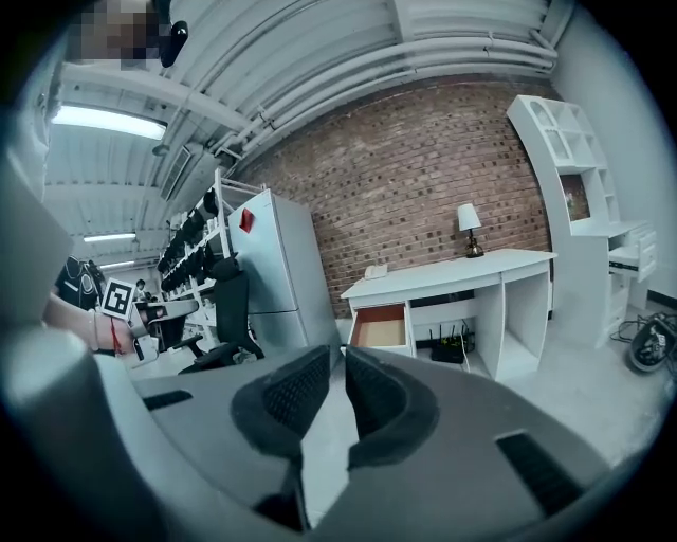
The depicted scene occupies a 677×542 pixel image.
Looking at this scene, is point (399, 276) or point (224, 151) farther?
point (224, 151)

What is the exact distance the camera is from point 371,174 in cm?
126.2

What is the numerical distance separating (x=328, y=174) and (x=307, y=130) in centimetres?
65.6

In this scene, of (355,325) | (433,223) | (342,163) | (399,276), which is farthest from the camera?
(342,163)

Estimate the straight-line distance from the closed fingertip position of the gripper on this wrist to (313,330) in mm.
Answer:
1129

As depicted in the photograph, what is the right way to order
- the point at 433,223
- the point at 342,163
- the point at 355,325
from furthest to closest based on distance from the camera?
the point at 342,163
the point at 433,223
the point at 355,325

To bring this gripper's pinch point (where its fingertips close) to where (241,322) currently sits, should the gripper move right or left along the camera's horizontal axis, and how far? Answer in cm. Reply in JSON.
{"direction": "left", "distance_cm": 58.6}

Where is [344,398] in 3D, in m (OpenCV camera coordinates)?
(0.048, 0.888, 0.918)

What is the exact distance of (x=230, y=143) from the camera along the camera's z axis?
4.394 ft

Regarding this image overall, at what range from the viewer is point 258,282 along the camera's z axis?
109.0 cm

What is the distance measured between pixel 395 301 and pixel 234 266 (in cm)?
100.9

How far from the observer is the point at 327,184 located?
4.689ft

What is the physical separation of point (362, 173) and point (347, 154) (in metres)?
0.258

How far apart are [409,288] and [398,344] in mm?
296

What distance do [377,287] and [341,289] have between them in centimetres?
65.6

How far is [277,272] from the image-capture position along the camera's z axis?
100.9 cm

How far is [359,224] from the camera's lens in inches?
54.11

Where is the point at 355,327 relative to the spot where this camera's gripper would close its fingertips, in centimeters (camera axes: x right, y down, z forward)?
(11.1, 27.6, 75.4)

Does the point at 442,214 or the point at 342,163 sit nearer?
the point at 442,214

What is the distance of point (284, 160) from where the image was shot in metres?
1.577

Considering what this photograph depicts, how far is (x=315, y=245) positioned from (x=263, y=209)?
22.75 inches

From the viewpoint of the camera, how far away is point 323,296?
1.387m

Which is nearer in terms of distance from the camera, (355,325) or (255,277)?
(355,325)

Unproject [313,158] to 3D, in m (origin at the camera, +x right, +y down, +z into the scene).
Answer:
(-0.243, -1.137, 1.442)

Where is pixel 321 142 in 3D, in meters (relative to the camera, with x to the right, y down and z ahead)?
(-0.167, -1.301, 1.388)

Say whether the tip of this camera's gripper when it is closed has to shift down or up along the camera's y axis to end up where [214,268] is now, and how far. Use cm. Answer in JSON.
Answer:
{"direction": "up", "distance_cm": 5.7}

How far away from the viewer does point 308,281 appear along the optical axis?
3.998 ft
